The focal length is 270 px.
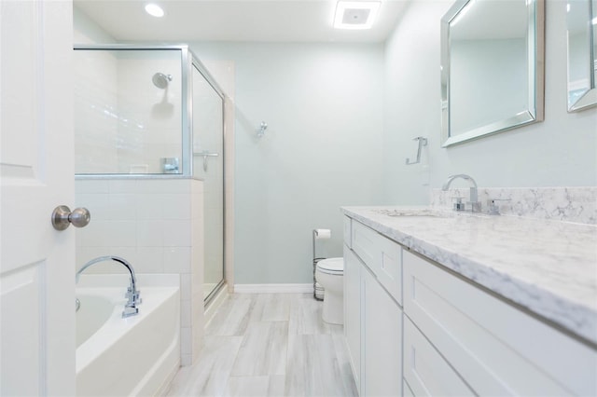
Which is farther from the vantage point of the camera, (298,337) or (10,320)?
(298,337)

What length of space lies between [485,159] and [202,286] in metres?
1.81

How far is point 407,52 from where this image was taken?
6.97 feet

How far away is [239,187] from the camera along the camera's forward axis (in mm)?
2631

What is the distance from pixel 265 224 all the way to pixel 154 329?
144 cm

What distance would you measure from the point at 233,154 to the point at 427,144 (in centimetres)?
171

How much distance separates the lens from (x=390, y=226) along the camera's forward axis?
73 centimetres

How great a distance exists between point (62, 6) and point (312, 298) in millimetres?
2425

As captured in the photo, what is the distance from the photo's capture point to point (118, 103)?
2.31m

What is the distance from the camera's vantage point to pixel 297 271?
2.66 meters

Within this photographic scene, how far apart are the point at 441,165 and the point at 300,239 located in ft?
4.78

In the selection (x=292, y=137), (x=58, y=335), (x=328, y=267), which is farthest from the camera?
(x=292, y=137)

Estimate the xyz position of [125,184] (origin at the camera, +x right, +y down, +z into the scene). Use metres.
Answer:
(-1.02, -0.08, 1.57)

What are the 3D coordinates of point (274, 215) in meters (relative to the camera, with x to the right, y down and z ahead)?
(-0.24, 0.17, 2.65)

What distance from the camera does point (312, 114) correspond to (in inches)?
104

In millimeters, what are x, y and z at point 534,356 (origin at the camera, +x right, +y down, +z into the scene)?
(251, 168, 284)

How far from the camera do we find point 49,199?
60 cm

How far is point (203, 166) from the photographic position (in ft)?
6.74

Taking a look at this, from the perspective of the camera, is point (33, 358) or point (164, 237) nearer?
point (33, 358)

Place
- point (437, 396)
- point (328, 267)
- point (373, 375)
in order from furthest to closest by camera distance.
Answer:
point (328, 267), point (373, 375), point (437, 396)

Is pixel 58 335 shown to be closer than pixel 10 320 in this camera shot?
No

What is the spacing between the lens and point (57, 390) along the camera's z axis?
611 mm

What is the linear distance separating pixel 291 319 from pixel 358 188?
4.46 ft
